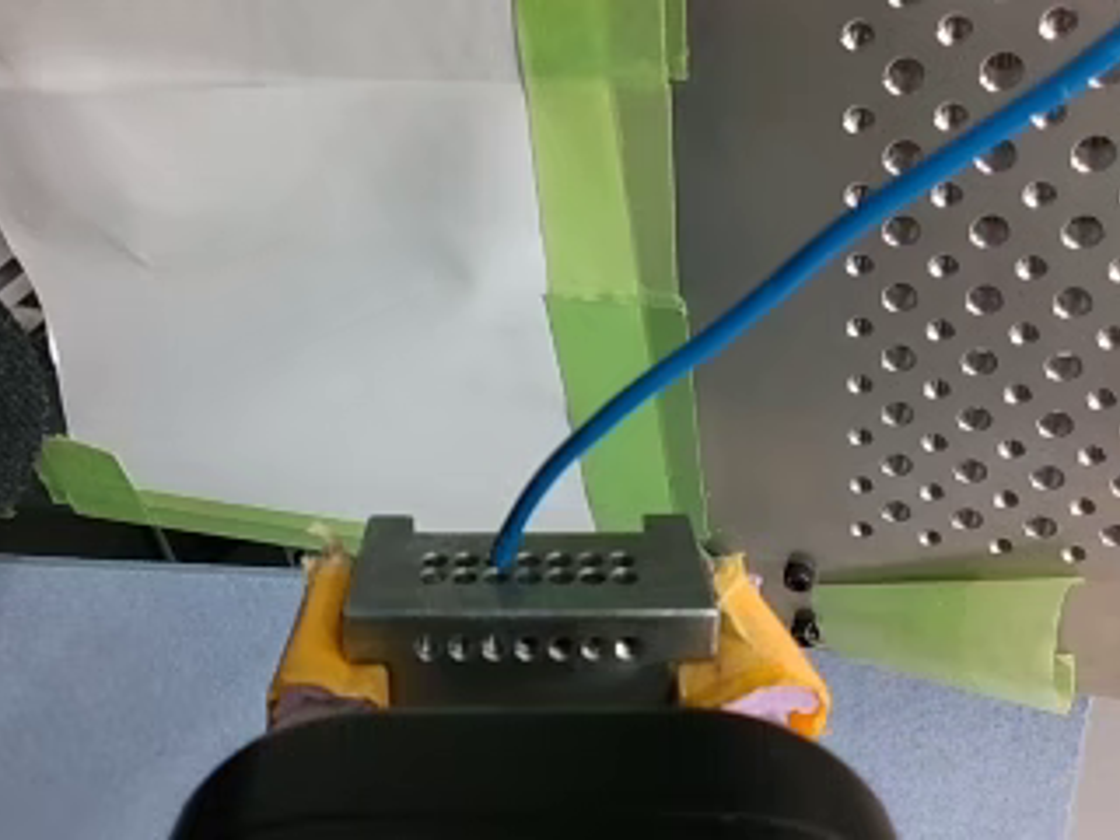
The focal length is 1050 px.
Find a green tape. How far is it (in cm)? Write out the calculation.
Pixel: (964, 635)
Edges: (827, 645), (1055, 645)
Apparent span = 1055 − 827 = 228 px
True span ≈ 7.2 cm
Depth = focal length × true span ÷ apparent span = 1050 × 7.2 ÷ 228 = 33.2 cm
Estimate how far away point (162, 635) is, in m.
0.518
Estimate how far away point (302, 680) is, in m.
0.113
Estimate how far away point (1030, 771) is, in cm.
42.9
